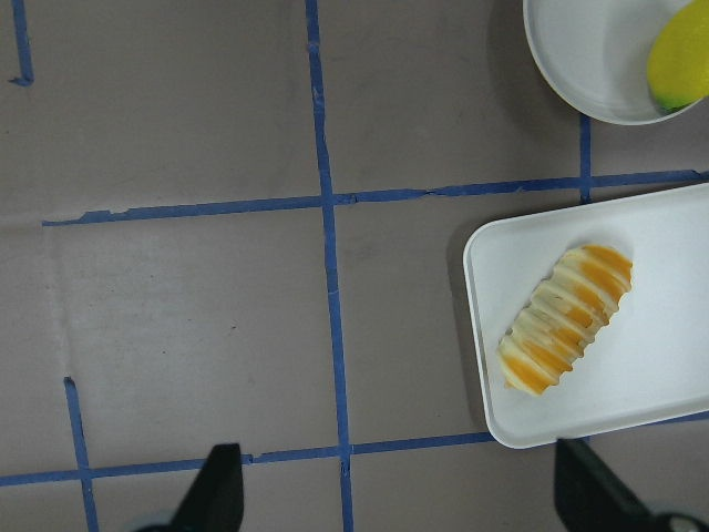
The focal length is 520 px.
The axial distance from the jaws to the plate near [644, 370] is 33.1 cm.
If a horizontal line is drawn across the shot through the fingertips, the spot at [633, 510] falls below it.
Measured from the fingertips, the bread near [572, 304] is 33.0 cm away.
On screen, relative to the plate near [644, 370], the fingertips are lower.
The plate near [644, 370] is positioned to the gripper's right.
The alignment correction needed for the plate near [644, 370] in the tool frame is 26.5 cm to the right and 8.0 cm down.
